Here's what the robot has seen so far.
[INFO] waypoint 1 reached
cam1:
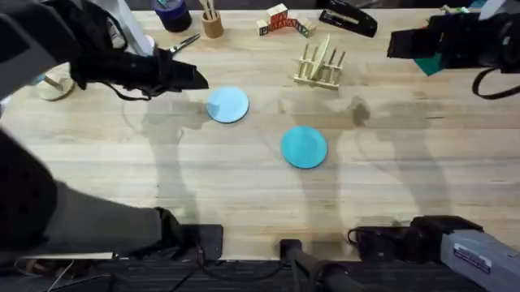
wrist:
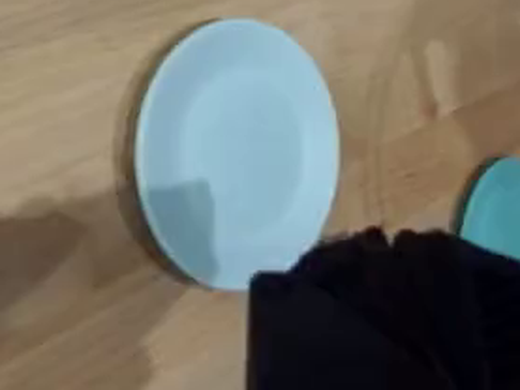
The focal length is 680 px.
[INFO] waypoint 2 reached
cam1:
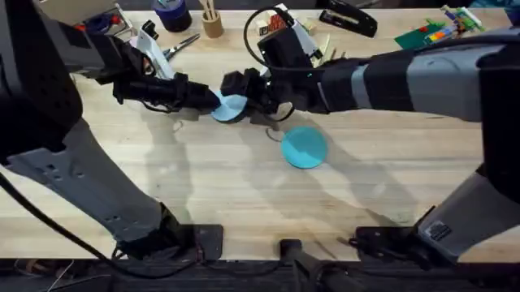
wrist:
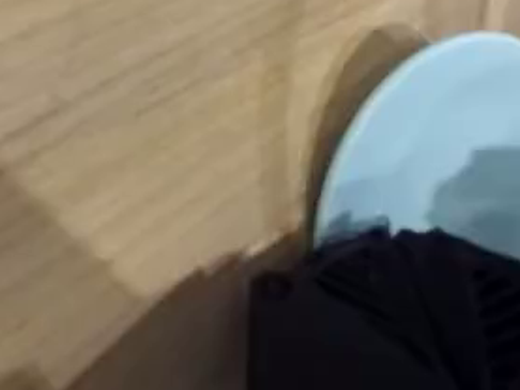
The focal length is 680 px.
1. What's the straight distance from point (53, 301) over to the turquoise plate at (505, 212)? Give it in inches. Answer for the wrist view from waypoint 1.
12.7 inches.
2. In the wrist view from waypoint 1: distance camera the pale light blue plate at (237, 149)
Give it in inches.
11.6 inches.
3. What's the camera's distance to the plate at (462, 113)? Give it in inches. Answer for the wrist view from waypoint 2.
7.9 inches.
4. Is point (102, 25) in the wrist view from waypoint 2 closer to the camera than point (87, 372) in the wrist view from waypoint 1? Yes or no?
Yes.
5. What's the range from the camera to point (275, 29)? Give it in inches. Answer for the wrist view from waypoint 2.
6.6 inches.
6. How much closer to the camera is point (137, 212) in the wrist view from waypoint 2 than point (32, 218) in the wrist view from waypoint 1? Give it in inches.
3.7 inches.
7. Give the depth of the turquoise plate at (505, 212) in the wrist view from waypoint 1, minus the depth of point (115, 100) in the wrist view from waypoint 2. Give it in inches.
13.0 inches.
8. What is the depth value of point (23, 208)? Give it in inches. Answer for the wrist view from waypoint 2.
4.5 inches.
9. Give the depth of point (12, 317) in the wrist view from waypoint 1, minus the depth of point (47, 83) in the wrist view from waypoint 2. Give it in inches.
4.5 inches.
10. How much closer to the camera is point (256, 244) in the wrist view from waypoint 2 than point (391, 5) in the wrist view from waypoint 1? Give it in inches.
7.5 inches.
